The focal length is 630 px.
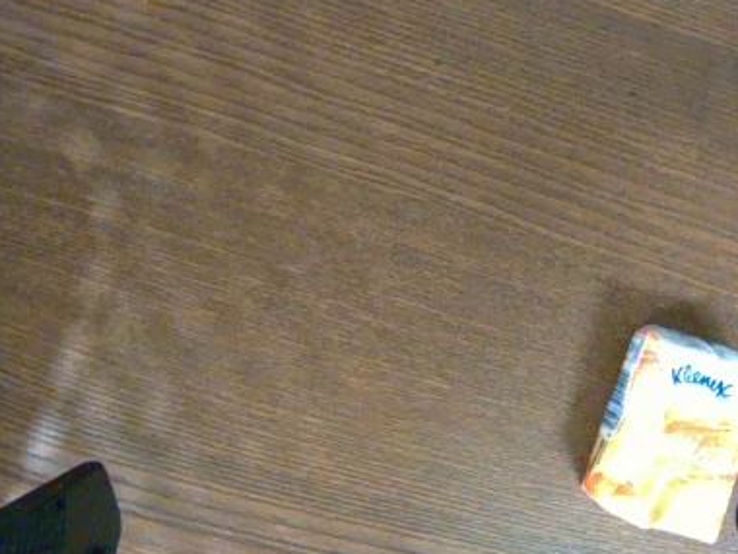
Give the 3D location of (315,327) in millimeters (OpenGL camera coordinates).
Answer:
(-22, -21, -273)

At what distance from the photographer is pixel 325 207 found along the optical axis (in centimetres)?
27.2

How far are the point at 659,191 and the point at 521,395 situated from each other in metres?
0.108

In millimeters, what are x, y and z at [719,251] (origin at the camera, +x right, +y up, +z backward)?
(155, 11, -263)

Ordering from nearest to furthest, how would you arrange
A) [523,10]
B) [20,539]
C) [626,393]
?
1. [20,539]
2. [626,393]
3. [523,10]

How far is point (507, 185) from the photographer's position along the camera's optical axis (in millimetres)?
268

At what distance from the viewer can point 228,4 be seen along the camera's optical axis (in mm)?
273

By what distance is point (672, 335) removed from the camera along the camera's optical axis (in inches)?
9.64

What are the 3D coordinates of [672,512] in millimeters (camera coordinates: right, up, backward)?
(121, -94, -240)

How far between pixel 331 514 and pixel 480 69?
20.2 centimetres

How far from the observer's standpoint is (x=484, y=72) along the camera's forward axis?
268 mm

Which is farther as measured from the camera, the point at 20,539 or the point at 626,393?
the point at 626,393

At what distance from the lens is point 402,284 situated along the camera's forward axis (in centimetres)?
27.1

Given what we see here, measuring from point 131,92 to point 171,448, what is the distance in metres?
0.151

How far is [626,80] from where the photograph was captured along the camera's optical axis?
264 mm

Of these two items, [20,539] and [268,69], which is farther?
[268,69]

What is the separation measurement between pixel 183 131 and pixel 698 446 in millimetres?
247

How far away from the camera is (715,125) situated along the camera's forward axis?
0.262 m

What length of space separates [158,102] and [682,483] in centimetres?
26.6

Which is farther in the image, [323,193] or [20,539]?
[323,193]

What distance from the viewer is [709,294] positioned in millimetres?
264

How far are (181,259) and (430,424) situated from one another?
0.416 ft

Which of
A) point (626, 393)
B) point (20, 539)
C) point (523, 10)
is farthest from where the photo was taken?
point (523, 10)
